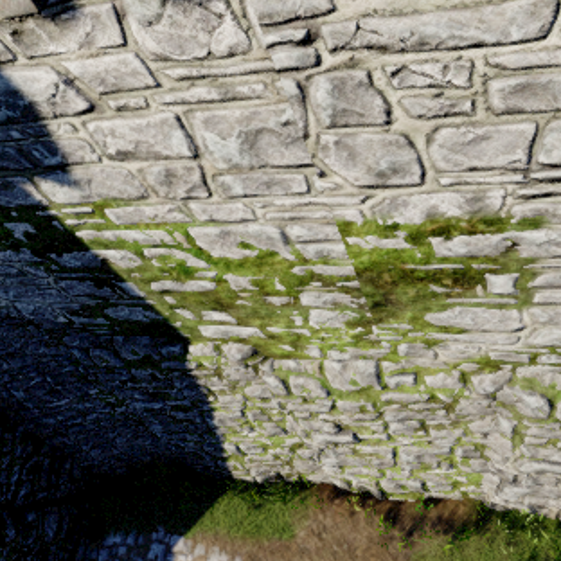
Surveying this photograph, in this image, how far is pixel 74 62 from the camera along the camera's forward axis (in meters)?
4.31

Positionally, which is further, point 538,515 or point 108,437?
point 108,437

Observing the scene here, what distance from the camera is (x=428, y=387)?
9053 millimetres

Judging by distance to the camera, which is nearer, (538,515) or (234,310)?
(234,310)

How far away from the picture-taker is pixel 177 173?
5.40 m

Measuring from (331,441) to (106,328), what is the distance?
4770mm

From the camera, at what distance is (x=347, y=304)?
24.2 feet

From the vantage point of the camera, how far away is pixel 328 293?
7194 mm

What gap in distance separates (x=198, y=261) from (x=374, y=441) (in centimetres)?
590

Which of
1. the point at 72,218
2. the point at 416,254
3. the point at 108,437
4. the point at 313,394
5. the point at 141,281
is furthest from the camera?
the point at 108,437

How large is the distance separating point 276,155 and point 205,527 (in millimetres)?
11133

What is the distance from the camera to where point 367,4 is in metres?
3.47

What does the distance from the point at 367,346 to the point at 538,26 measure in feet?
18.7

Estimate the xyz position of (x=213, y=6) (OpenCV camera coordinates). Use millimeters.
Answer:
(-440, -1794, 3660)

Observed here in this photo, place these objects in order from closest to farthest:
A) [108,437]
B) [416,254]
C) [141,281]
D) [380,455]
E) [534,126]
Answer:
1. [534,126]
2. [416,254]
3. [141,281]
4. [380,455]
5. [108,437]

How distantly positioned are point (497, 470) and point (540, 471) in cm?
78

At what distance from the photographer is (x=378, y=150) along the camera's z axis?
15.3ft

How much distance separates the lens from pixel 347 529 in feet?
41.7

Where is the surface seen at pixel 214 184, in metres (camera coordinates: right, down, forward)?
(-0.63, -0.93, 5.46)

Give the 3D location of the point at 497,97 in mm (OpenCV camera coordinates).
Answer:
(1521, -1289, 3960)

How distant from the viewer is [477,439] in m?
10.2

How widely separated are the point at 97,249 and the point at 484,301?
4686 millimetres

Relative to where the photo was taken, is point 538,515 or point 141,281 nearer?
point 141,281
